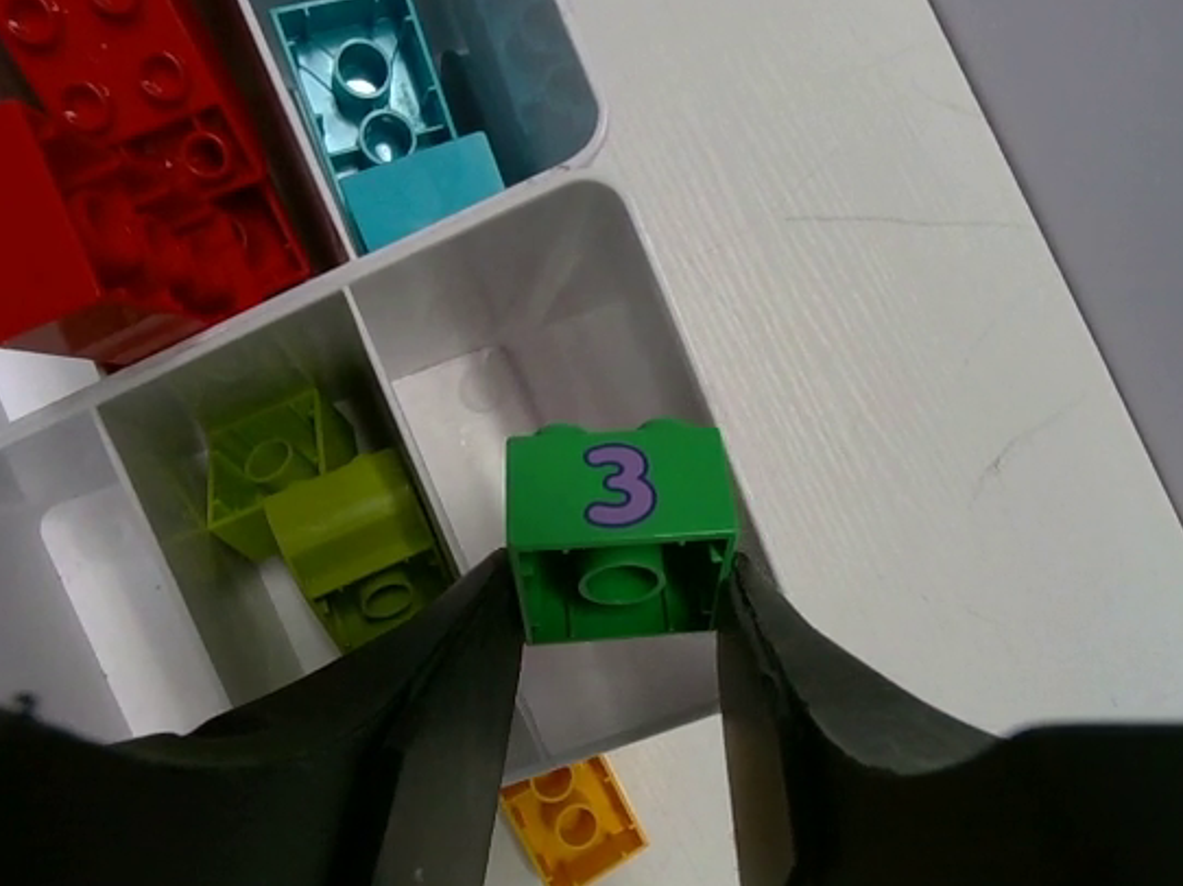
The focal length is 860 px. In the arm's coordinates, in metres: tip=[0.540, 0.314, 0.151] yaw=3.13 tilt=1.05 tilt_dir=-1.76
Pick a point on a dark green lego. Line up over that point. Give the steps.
Dark green lego: at (352, 529)
Spot straight below the gripper: (619, 570)
Offset right in the image ≈ -0.047 m
Offset up in the image ≈ 0.009 m
Image right, in the arm's axes = (cos(yaw), sin(yaw)) = (cos(3.13), sin(3.13)) = (-1.000, 0.012)
Image up, in the arm's axes = (-sin(yaw), cos(yaw)) = (-0.012, -1.000)
Move = offset right × image right + offset up × image up = -0.047 × (-1.000, 0.012) + 0.009 × (-0.012, -1.000) = (0.047, -0.010) m
Target = tip + move = (0.540, 0.314) + (0.047, -0.010) = (0.587, 0.304) m
Length of the move = √(0.047² + (-0.010)²) = 0.048 m
Lined up before moving (within 0.02 m)? 0.048 ≥ 0.02, so no
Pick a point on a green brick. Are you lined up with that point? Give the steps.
Green brick: at (618, 516)
Spot straight below the gripper: (619, 570)
Offset right in the image ≈ -0.005 m
Offset up in the image ≈ 0.008 m
Image right, in the arm's axes = (cos(yaw), sin(yaw)) = (cos(3.13), sin(3.13)) = (-1.000, 0.012)
Image up, in the arm's axes = (-sin(yaw), cos(yaw)) = (-0.012, -1.000)
Move = offset right × image right + offset up × image up = -0.005 × (-1.000, 0.012) + 0.008 × (-0.012, -1.000) = (0.005, -0.008) m
Target = tip + move = (0.540, 0.314) + (0.005, -0.008) = (0.545, 0.306) m
Length of the move = √(0.005² + (-0.008)²) = 0.009 m
Lined up (within 0.02 m)? 0.009 < 0.02, so yes
